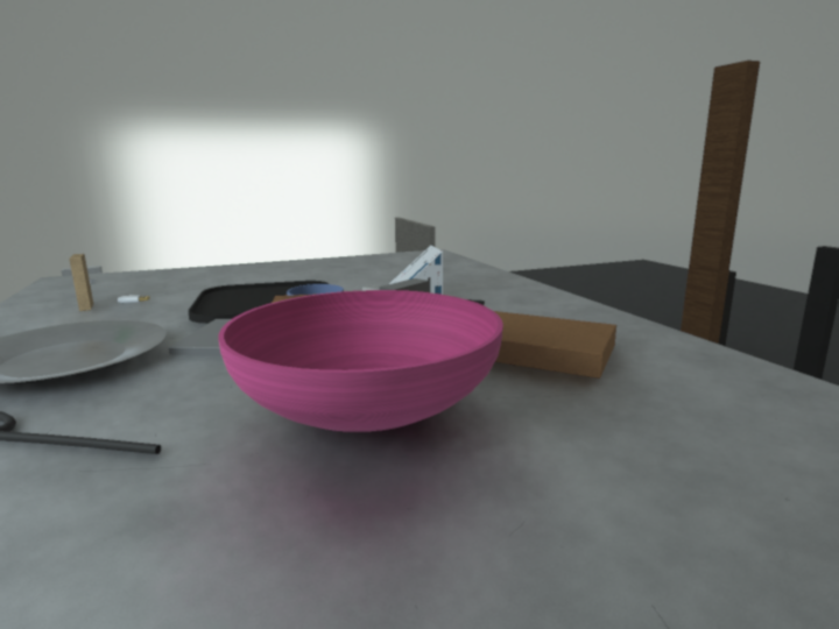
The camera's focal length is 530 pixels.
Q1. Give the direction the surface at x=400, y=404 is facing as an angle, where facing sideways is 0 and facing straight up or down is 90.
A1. 25°

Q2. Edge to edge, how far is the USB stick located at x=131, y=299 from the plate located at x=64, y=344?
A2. 15.4 centimetres

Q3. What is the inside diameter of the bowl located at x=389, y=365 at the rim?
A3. 20.9 centimetres

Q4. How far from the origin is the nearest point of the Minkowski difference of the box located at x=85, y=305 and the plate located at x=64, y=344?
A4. 13.1 centimetres

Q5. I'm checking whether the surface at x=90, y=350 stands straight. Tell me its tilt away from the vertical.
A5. 90°

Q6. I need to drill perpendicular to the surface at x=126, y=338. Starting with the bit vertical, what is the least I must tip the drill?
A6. 21°

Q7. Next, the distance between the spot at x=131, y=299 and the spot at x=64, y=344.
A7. 20.2 centimetres

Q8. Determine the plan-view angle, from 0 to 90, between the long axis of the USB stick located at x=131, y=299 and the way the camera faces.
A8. 81°

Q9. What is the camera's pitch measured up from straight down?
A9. 74°

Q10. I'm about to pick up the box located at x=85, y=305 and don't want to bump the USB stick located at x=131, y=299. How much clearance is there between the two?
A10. 3.2 centimetres

